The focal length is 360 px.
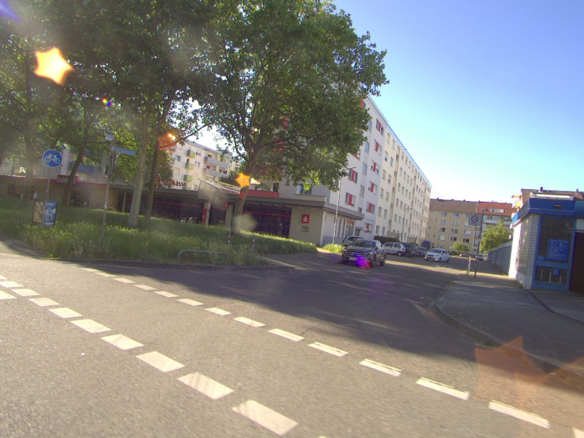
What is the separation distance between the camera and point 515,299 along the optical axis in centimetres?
1325

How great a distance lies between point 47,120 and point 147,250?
50.3 feet

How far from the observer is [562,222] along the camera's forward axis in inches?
658

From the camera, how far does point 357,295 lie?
984 cm

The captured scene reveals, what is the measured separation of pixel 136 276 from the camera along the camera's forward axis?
8198mm

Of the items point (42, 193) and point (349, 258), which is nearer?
point (349, 258)

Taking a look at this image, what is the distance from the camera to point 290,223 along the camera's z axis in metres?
36.6

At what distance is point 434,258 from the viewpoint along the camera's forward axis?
132 ft

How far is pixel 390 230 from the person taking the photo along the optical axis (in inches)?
2505

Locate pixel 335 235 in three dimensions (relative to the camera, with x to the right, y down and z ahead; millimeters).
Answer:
(4858, 1712, 39695)

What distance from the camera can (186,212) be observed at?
4330cm

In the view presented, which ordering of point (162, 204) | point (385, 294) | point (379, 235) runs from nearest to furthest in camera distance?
point (385, 294)
point (162, 204)
point (379, 235)

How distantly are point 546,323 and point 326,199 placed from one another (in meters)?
29.3

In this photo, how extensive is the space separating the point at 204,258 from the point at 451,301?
7847 mm

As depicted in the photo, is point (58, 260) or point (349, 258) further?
point (349, 258)

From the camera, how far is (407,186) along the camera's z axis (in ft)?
241

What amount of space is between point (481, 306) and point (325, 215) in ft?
83.3

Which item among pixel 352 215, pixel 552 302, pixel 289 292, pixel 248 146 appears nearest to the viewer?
pixel 289 292

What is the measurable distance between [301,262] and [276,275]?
608 centimetres

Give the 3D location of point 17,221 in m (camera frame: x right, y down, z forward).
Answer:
(-10.19, 0.08, 13.22)

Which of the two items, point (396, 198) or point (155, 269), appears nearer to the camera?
point (155, 269)

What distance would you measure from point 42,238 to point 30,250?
689 mm

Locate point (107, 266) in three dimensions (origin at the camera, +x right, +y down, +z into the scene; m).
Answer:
(-4.82, 1.19, 9.33)
